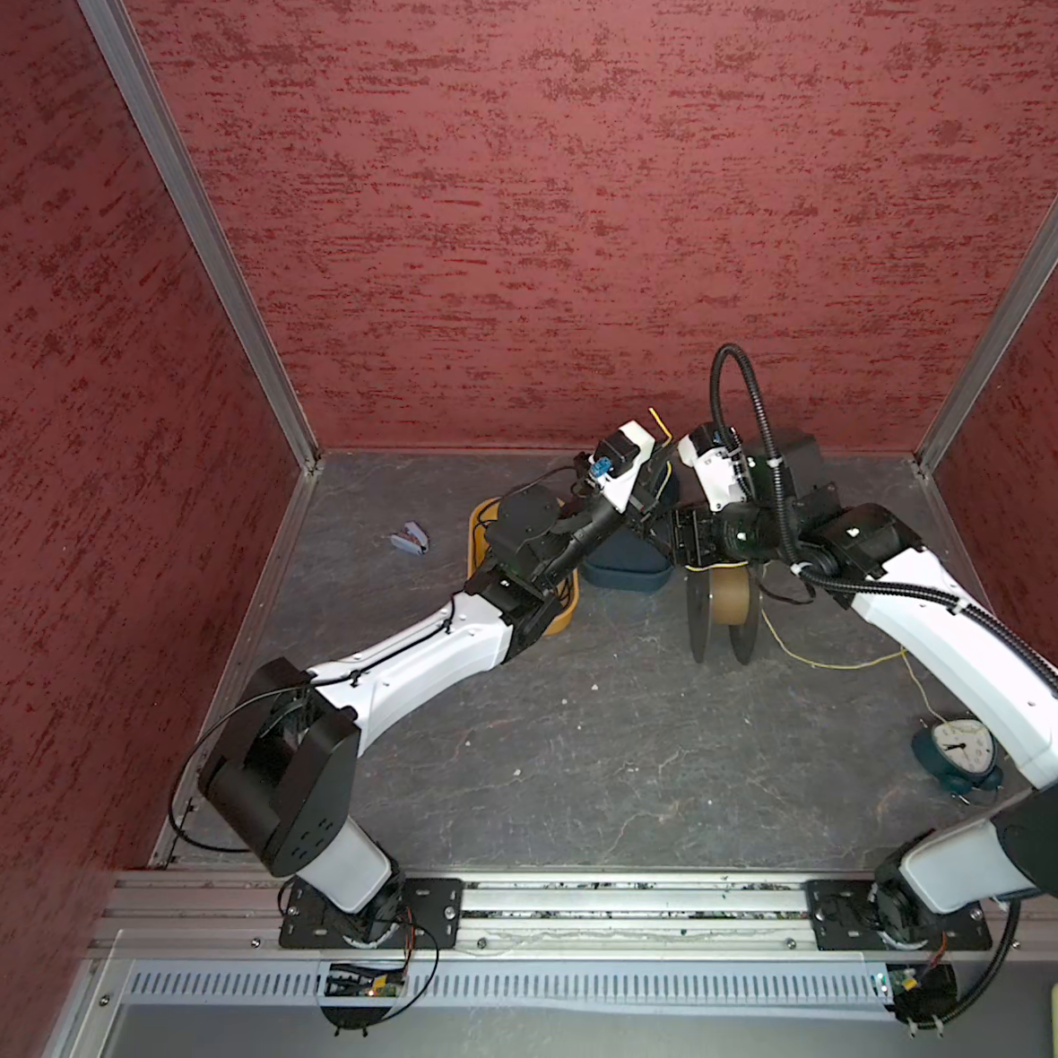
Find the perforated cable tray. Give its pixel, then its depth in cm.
(298, 989), 72.2 cm
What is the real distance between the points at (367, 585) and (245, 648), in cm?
21.3
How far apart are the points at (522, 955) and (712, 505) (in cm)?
55.4
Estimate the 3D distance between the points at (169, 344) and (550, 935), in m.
0.891
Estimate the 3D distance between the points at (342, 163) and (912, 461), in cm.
109.2
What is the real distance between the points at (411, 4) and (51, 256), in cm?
47.3
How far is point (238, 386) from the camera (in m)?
1.047
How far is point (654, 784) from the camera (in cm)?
85.8
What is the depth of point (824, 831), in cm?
82.3
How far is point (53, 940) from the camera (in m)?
0.692
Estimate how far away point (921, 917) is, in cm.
65.3
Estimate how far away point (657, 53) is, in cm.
75.4
